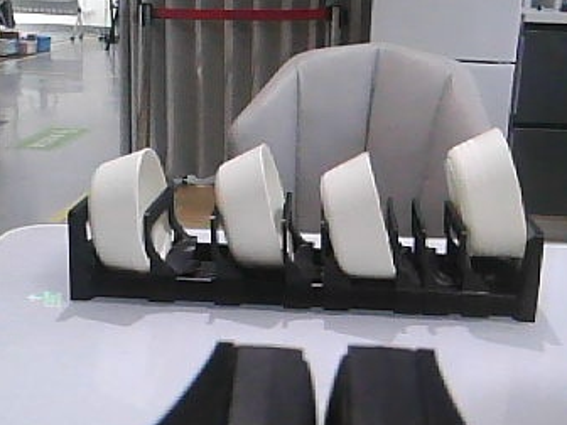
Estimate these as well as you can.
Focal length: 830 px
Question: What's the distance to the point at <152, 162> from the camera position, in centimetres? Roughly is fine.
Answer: Around 78 cm.

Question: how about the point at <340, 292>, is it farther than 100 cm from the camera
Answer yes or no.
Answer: No

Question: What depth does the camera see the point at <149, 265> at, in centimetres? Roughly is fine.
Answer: Close to 72 cm.

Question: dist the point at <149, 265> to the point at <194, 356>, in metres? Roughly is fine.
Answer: Just about 0.12 m.

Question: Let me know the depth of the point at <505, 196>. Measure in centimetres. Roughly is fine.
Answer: I'd say 69 cm.

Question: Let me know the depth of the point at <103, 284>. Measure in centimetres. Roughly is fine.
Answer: That's 73 cm.

